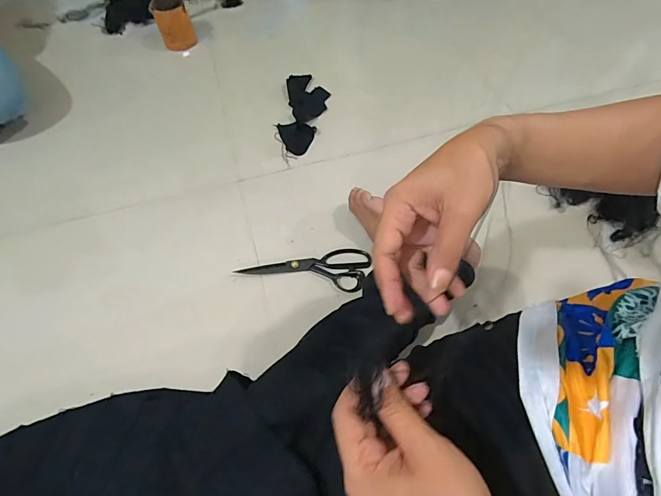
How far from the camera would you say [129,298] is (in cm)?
64.8

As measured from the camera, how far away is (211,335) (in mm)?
591

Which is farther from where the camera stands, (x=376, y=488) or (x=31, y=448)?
(x=31, y=448)

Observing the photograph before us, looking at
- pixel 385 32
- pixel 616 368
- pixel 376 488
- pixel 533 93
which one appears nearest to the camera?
pixel 376 488

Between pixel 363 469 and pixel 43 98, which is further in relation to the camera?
pixel 43 98

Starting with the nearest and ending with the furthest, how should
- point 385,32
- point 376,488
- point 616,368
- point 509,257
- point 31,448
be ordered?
point 376,488 < point 616,368 < point 31,448 < point 509,257 < point 385,32

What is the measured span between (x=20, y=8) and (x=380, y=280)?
143.4 cm

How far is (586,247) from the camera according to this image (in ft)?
2.140

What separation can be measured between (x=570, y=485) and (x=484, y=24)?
4.438 ft

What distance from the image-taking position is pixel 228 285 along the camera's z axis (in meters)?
0.633

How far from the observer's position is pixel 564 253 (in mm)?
649

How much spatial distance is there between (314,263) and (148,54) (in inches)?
28.13

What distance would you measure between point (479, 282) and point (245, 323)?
0.384 m

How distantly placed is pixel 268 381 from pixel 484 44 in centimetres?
136.1

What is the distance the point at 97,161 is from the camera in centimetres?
91.1

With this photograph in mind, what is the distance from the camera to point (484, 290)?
616 mm

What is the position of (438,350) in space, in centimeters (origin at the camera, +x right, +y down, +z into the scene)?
(12.2, 11.5, 42.7)

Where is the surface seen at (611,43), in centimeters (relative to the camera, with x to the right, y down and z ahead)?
(105.3, -76.6, 142.0)

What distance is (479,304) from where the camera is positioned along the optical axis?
0.604m

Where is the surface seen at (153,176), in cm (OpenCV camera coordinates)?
(-43.1, -17.5, 92.2)

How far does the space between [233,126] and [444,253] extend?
0.679m

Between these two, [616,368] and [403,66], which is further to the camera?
[403,66]

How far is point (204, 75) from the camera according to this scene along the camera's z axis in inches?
37.78
